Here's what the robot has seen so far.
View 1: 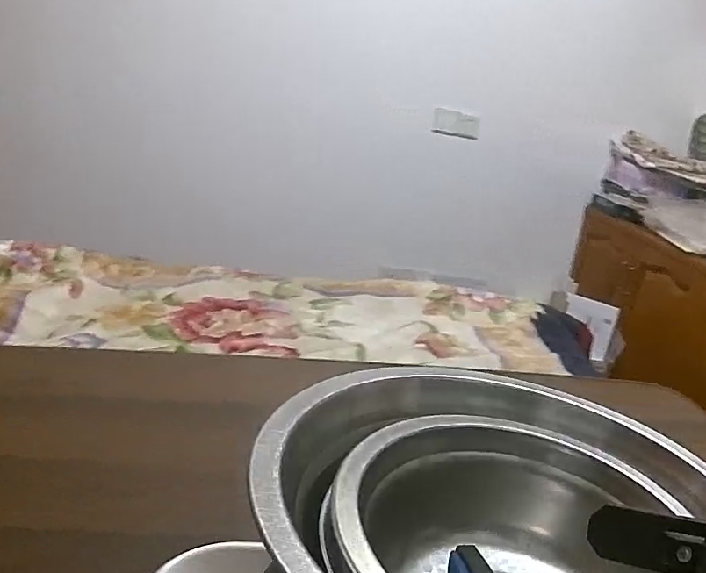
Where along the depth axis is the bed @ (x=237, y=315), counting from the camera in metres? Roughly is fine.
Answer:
1.4 meters
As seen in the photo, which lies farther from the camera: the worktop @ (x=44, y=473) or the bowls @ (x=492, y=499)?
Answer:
the worktop
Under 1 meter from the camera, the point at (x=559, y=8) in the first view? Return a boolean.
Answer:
false
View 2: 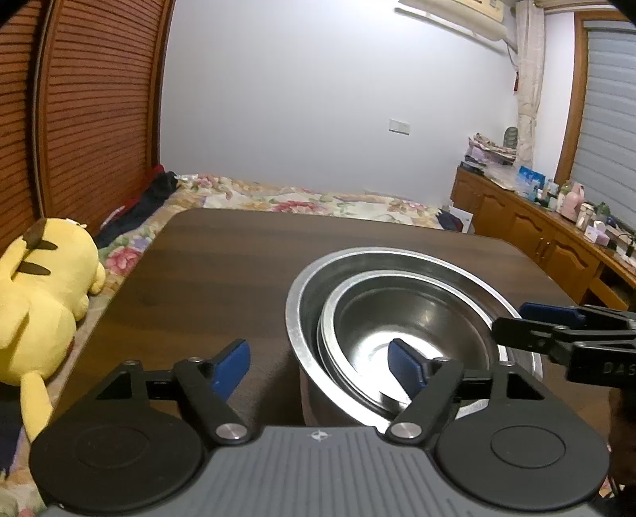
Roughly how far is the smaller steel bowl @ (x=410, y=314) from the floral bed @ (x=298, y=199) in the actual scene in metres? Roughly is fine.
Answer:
1.3 meters
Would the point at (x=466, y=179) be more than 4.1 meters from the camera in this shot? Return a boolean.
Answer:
false
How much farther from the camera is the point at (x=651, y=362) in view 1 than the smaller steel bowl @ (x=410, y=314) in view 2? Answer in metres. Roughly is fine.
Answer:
1.7 meters
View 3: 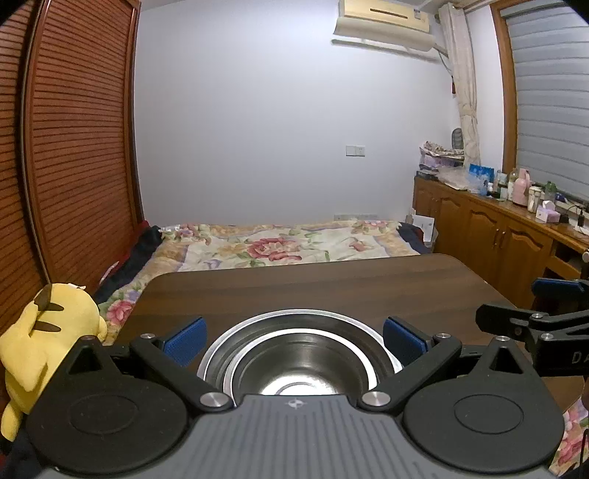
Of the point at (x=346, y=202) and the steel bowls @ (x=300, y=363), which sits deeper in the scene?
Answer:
the point at (x=346, y=202)
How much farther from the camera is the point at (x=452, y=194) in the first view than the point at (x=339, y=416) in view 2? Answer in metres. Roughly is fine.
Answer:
2.3 meters
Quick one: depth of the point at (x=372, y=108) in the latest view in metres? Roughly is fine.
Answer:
2.1 meters
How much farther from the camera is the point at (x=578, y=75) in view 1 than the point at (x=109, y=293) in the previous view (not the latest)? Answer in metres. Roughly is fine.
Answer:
1.7 meters
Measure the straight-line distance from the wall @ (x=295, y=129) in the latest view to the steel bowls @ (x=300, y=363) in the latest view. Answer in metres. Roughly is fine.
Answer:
2.1 meters
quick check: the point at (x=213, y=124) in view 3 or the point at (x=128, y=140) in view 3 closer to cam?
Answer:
the point at (x=128, y=140) in view 3
